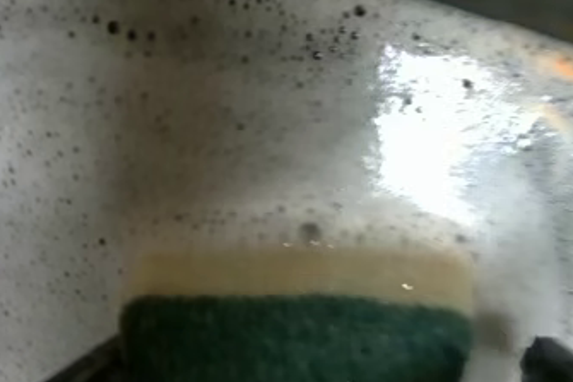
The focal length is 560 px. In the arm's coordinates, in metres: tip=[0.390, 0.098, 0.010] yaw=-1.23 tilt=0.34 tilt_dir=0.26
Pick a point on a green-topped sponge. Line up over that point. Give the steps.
Green-topped sponge: at (300, 362)
Going straight down, the gripper lands at: (329, 362)
Error right in the picture: about -0.005 m
Error up in the picture: about 0.004 m
Picture right, in the arm's axes = (cos(yaw), sin(yaw)) = (cos(-1.23), sin(-1.23)) = (0.334, -0.942)
Picture up, in the arm's axes = (-sin(yaw), cos(yaw)) = (0.942, 0.334)
Move = error right * picture right + error up * picture up = -0.005 * (0.334, -0.942) + 0.004 * (0.942, 0.334) = (0.002, 0.006) m
Target = tip + move = (0.390, 0.098) + (0.002, 0.006) = (0.392, 0.104) m
Distance to move = sqrt(0.002^2 + 0.006^2) = 0.006 m
Lined up to begin with (within 0.02 m)? 0.006 < 0.02, so yes
